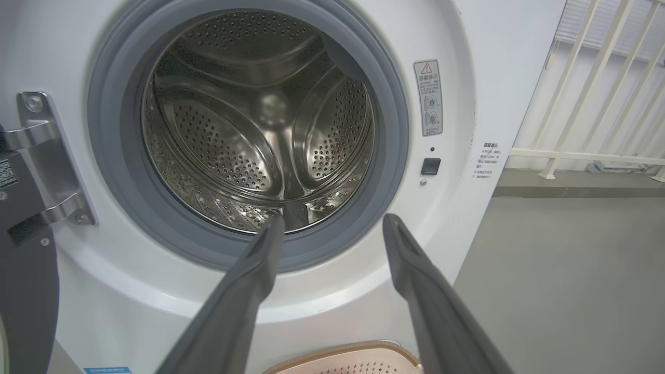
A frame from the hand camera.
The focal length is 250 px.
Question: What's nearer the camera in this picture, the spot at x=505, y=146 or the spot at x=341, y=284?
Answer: The spot at x=505, y=146.

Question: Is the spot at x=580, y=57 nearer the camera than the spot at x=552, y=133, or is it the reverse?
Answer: The spot at x=580, y=57.

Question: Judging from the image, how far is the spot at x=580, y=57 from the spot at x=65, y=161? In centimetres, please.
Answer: Around 176.3 cm.

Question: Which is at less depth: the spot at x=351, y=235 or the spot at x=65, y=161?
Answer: The spot at x=65, y=161.

